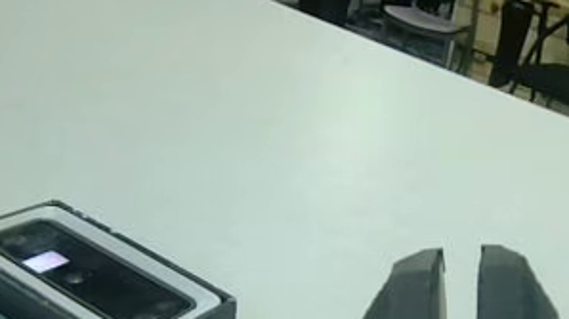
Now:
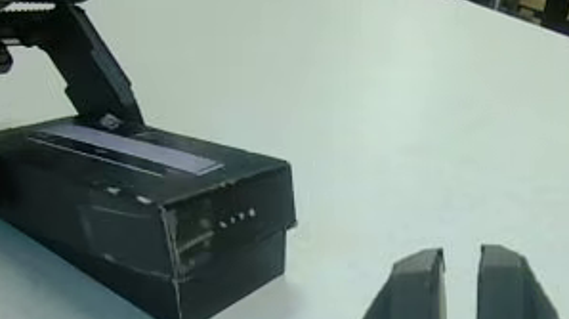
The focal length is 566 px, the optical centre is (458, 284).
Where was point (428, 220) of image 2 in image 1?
[372, 282]
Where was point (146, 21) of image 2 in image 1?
[103, 83]
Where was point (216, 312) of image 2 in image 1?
out of view
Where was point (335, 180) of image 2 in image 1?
[285, 244]
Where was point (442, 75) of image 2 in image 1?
[390, 135]
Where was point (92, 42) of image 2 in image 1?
moved
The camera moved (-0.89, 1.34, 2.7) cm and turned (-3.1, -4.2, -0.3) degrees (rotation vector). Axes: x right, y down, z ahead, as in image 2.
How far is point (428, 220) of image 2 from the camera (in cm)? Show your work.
In image 1: (372, 282)
Lens distortion: small
Without the rotation = (372, 282) rotated by (3.1, 4.2, 0.3) degrees = (414, 251)
Disparity in y = 251 - 220 = 31 px
Pixels from centre = 251 - 284 = -33 px
Depth = (focal length · move down - pixels from centre · move ahead) / disparity = (566 · 1.34 - (-33) · 2.7) / 31 = (758.44 - (-89.1)) / 31 = 847.54 / 31 = 27.3 cm
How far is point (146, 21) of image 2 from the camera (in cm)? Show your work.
In image 1: (103, 83)
Lens distortion: small
Without the rotation = (103, 83) rotated by (3.1, 4.2, 0.3) degrees = (153, 55)
Disparity in y = 55 - 21 = 34 px
Pixels from centre = 55 - 284 = -229 px
Depth = (focal length · move down - pixels from centre · move ahead) / disparity = (566 · 1.34 - (-229) · 2.7) / 34 = (758.44 - (-618.3)) / 34 = 1376.74 / 34 = 40.5 cm
